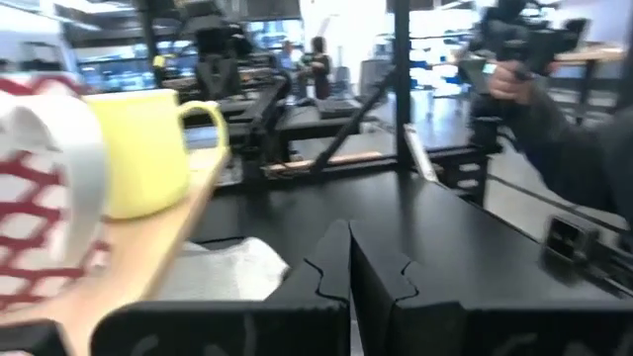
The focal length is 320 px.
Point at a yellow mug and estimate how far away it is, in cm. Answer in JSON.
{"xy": [139, 115], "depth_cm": 21.3}
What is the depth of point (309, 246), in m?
0.458
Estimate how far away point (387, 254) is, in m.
0.078
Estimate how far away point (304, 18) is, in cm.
448.6
